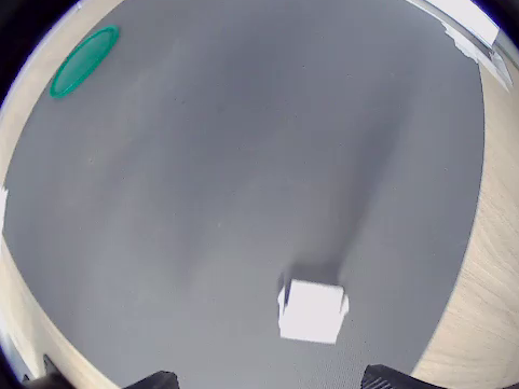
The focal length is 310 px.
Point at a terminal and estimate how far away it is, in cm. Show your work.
Position in the image: (314, 310)
Opposite edges: (278, 307), (345, 316)
Size in the image = √((345 − 278)² + (316 − 307)²) = 68 px
Physical size ≈ 3.0 cm
Depth = focal length × physical size / size in the image = 310 × 3.0 / 68 = 13.7 cm
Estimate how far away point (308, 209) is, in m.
0.141
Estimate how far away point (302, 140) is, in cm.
14.5
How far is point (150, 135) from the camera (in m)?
0.145
